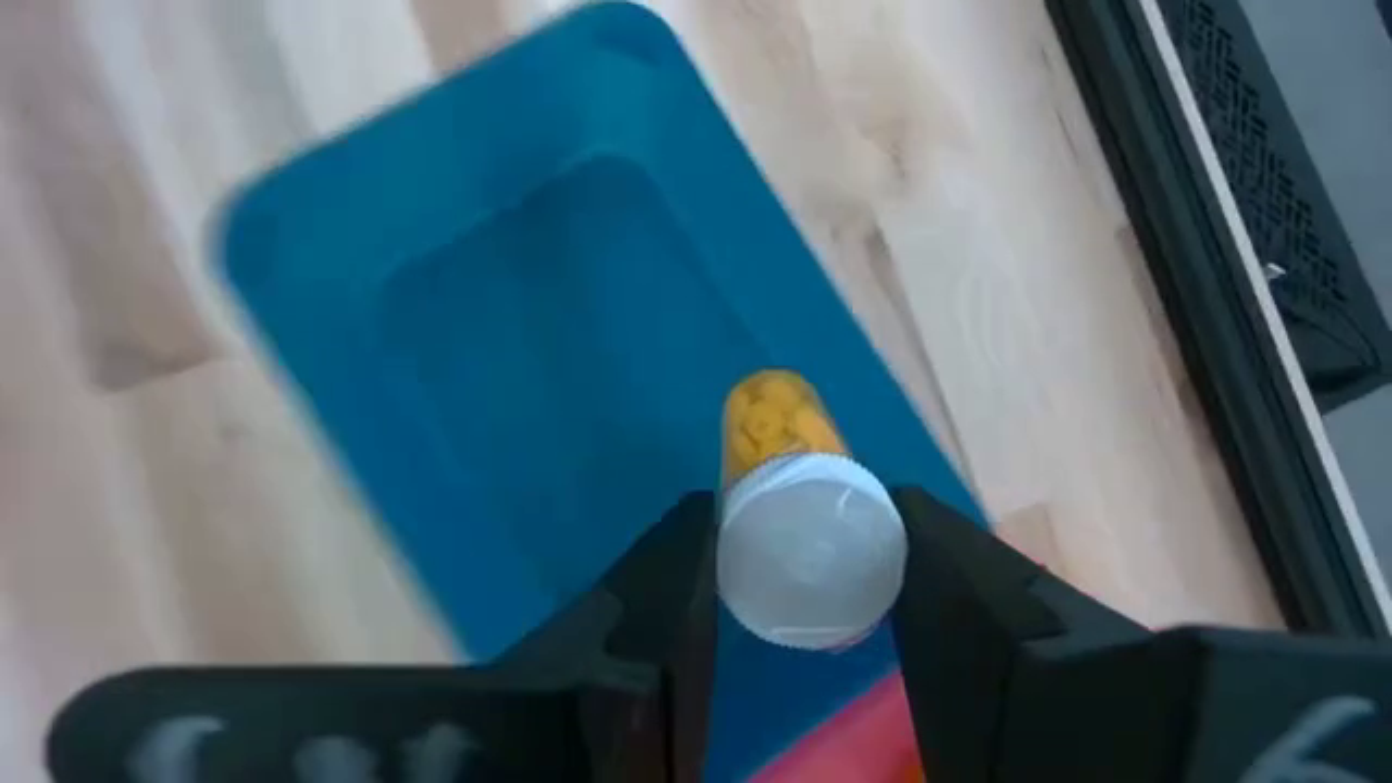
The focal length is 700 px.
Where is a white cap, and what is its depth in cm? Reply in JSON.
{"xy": [814, 542], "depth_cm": 9.0}
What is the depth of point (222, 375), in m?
0.224
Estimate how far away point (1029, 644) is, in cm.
6.1
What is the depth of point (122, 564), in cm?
21.5
